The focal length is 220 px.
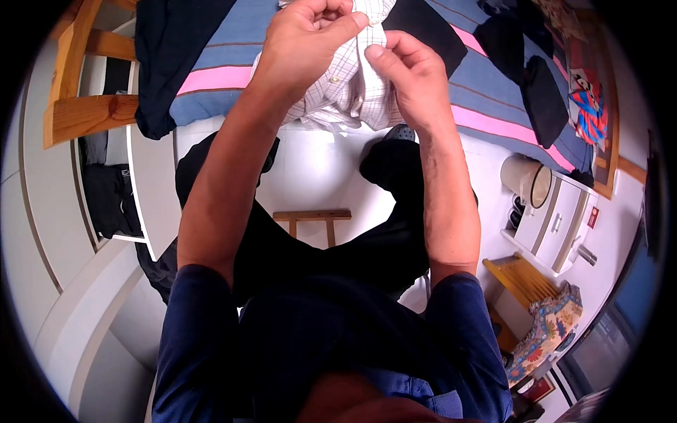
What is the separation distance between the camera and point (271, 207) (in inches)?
32.92

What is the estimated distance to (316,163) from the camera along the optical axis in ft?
2.60

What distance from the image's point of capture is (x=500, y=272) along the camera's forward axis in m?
1.01

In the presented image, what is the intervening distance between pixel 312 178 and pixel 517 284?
1.34 meters

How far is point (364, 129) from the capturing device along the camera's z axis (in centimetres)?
74.8

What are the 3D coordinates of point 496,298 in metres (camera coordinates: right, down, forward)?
(1.344, 0.746, 1.278)

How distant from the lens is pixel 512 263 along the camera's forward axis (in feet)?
3.46

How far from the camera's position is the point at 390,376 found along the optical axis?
137 millimetres

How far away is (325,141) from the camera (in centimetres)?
76.3

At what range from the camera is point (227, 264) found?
25.3 centimetres

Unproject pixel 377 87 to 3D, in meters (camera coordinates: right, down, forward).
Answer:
(0.051, -0.136, 0.215)

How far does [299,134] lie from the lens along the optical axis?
0.74 metres

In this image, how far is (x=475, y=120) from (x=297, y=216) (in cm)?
69.1

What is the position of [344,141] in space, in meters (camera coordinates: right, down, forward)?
(0.045, -0.243, 0.769)
